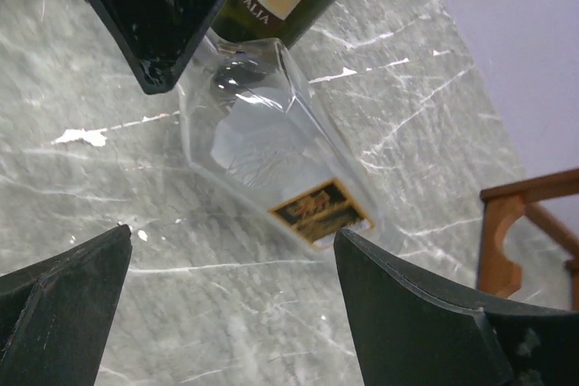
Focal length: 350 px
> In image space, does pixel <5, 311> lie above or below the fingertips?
below
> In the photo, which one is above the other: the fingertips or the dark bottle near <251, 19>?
the dark bottle near <251, 19>
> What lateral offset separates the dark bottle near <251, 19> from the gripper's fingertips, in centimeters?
1.0 cm to the right
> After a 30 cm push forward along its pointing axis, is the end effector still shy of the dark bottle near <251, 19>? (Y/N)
N
